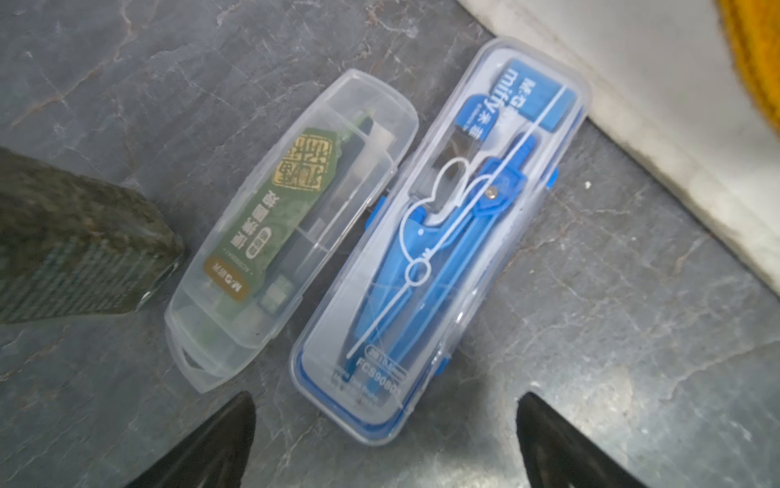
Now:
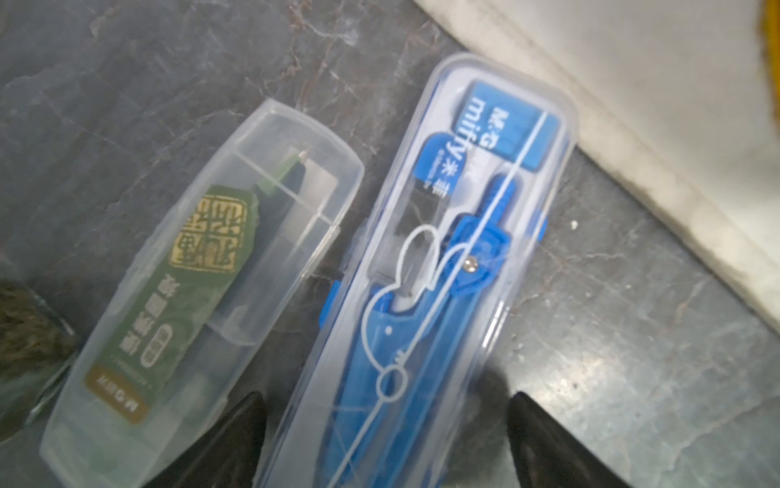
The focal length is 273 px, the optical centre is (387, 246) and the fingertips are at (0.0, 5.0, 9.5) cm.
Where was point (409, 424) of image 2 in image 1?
[428, 306]
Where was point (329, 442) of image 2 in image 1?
[363, 310]
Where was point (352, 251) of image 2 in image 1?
[400, 175]
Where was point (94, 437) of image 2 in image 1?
[204, 313]
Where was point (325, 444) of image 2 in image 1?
[360, 311]
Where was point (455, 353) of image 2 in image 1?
[472, 258]
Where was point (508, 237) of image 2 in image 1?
[524, 177]
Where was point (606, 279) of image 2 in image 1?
[614, 231]
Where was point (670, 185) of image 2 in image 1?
[672, 155]
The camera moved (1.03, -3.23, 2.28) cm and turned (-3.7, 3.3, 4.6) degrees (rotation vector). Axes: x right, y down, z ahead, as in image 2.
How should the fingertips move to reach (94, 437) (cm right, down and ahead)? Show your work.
Match in image 1: (204, 313)
Lens distortion: small
Without the rotation = (204, 313) rotated by (3.7, -3.3, -4.6) degrees = (189, 312)
Disparity in y = 312 - 437 = -125 px
Pixels from centre = 312 - 246 = 66 px
Depth = (focal length * move down - pixels from centre * move ahead) / disparity = (273 * (-3.23) - 66 * 2.28) / (-125) = (-881.79 - 150.48) / (-125) = -1032.27 / (-125) = 8.3 cm
Right of the camera ≈ -9.0 cm
Down from the camera ≈ 5.4 cm
From the fingertips = (right, down, depth) - fingertips = (-9.0, 5.4, 8.3) - (0.0, 5.0, 9.5) = (-9.0, 0.4, -1.2) cm
Would the fingertips close on that exact spot? no
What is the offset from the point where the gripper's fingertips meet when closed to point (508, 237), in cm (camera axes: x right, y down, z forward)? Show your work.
Match in image 1: (524, 177)
Lens distortion: small
Without the rotation = (524, 177) rotated by (3.7, -3.3, -4.6) degrees = (501, 150)
Disparity in y = 150 - 237 = -87 px
Pixels from centre = 150 - 246 = -96 px
Depth = (focal length * move down - pixels from centre * move ahead) / disparity = (273 * (-3.23) - (-96) * 2.28) / (-87) = (-881.79 - (-218.88)) / (-87) = -662.91 / (-87) = 7.6 cm
Right of the camera = (x - centre x) * depth / focal length = (508 - 387) * 7.6 / 273 = 3.4 cm
Down from the camera = (y - centre y) * depth / focal length = (237 - 246) * 7.6 / 273 = -0.3 cm
From the fingertips = (right, down, depth) - fingertips = (3.4, -0.3, 7.6) - (0.0, 5.0, 9.5) = (3.4, -5.3, -1.9) cm
Would the fingertips close on that exact spot? no
